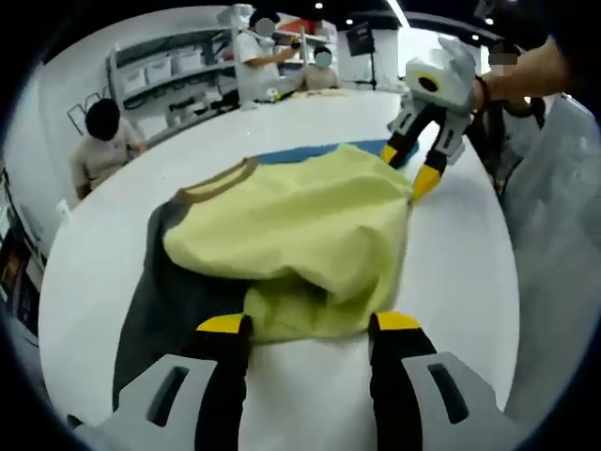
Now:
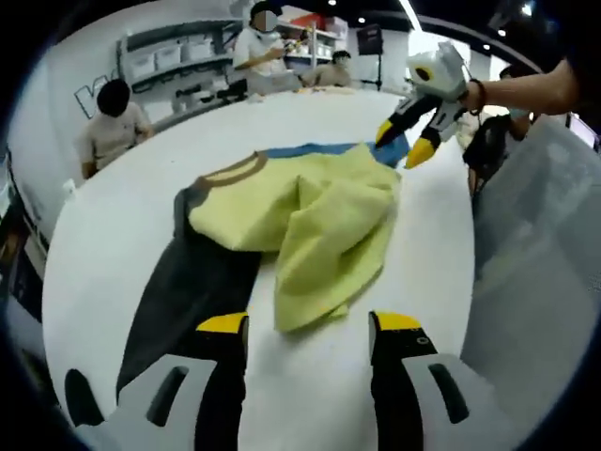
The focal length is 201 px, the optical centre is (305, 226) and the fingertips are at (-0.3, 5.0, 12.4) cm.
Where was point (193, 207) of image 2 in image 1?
[171, 227]
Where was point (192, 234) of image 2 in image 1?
[166, 261]
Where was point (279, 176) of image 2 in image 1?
[269, 182]
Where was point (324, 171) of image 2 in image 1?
[319, 174]
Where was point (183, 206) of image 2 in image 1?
[157, 227]
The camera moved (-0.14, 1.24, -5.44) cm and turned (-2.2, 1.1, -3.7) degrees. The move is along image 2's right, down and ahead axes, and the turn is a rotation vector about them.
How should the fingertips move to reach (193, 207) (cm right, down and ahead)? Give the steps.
Match in image 1: (171, 227)
Lens distortion: too large to triangulate
Estimated depth ≈ 24.0 cm
Right of the camera ≈ -15.0 cm
Down from the camera ≈ -2.7 cm
Offset = (right, down, depth) - fingertips = (-15.0, -2.7, 24.0) - (-0.3, 5.0, 12.4) = (-14.7, -7.7, 11.6) cm
Is that point where the fingertips would close? no
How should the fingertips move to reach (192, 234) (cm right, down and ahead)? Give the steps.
Match in image 1: (166, 261)
Lens distortion: too large to triangulate
Estimated depth ≈ 21.1 cm
Right of the camera ≈ -13.3 cm
Down from the camera ≈ 0.9 cm
Offset = (right, down, depth) - fingertips = (-13.3, 0.9, 21.1) - (-0.3, 5.0, 12.4) = (-13.0, -4.1, 8.7) cm
Is that point where the fingertips would close? no
